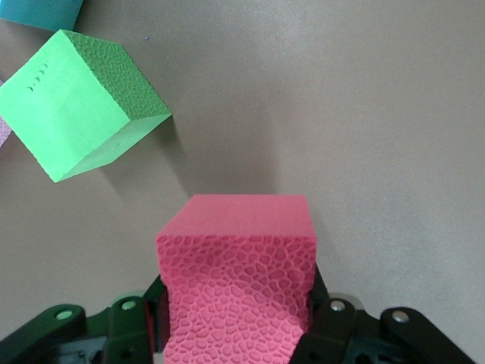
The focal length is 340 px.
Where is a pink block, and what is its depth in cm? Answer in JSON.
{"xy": [236, 255], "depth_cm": 12.6}
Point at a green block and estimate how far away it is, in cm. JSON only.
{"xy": [80, 103], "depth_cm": 18.3}
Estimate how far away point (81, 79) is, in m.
0.18
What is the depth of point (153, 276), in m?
0.27
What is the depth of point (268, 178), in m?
0.24
